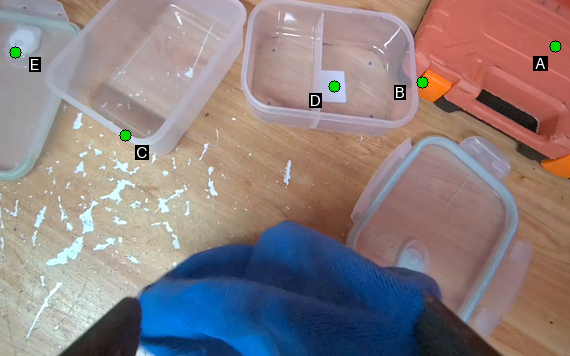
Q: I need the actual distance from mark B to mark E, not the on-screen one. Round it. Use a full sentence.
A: The distance separating mark B and mark E is roughly 51 cm.
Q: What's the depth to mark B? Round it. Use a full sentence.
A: The image puts mark B at a depth of 36 cm.
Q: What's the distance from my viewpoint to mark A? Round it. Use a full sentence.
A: Along the camera's viewing axis, mark A is 36 cm out.
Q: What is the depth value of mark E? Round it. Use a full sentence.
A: Measured from the camera, mark E is 33 cm away.
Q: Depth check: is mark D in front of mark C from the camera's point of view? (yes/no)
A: No.
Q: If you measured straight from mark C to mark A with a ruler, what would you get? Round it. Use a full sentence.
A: Measured point to point, mark C and mark A are 53 cm apart.
